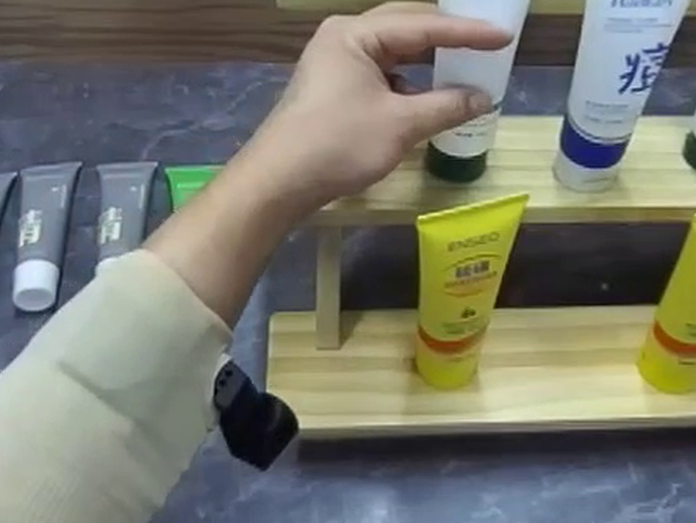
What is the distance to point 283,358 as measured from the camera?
21.43 inches

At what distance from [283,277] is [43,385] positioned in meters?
0.295

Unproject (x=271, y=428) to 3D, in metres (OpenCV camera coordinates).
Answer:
(-0.036, 0.077, 0.417)

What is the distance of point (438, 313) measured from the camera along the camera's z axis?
0.475m

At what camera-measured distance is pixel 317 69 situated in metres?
0.405

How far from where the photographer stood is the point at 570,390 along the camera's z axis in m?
0.532

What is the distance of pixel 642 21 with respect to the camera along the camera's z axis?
41.7cm

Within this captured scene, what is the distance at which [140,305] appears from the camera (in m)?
0.356

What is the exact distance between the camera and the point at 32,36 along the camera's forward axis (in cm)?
76.6

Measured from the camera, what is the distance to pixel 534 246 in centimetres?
64.9

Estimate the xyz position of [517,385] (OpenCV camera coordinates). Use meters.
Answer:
(0.105, 0.075, 0.533)

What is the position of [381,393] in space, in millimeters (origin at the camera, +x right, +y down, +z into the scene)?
(20, 79, 530)

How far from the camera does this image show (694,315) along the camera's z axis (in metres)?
0.473
